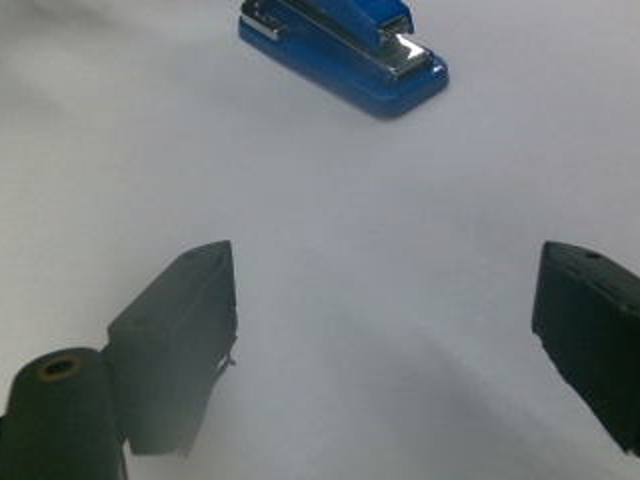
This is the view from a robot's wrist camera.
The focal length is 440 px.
How long would a straight line from the surface at (527, 131) to the stapler seen at (347, 49) be? (in meters) Roughly is fine. Format: JSON
Answer:
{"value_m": 0.10}
Compute the depth of the surface at (367, 49) in camera coordinates. (in meters) Roughly is fine. Format: JSON
Answer:
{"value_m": 0.21}
By how much does the camera's distance to the stapler seen at (347, 49) exceed its distance to the surface at (249, 449)? (in meters) Roughly is fine. Format: JSON
Answer:
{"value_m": 0.09}
Please tell me the depth of the surface at (515, 141) as seen from the camera. (in meters) Roughly is fine. Format: JSON
Answer:
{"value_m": 0.19}
distance camera the surface at (185, 109)
(in meters) Roughly is fine. Format: JSON
Answer:
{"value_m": 0.23}
Which is the far one, the surface at (577, 359) or the surface at (441, 159)? Format: JSON
Answer:
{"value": "surface at (441, 159)"}
What's the depth to the surface at (527, 131)? (in meters) Roughly is fine. Format: JSON
Answer:
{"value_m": 0.19}
